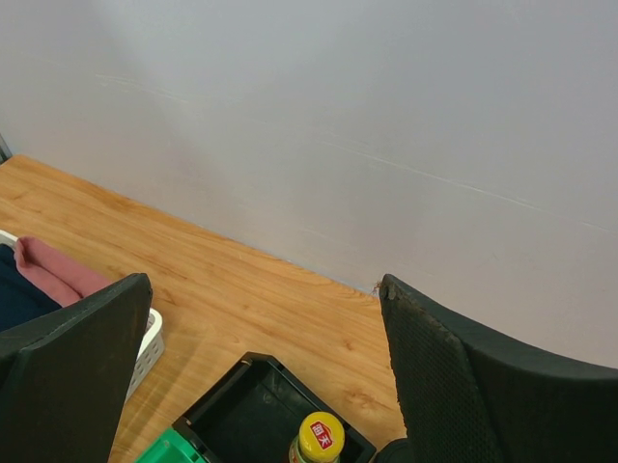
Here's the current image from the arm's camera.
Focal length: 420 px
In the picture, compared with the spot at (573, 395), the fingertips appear higher.
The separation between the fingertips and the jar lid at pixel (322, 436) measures 20.3 cm.
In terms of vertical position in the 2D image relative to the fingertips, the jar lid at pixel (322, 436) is further down.
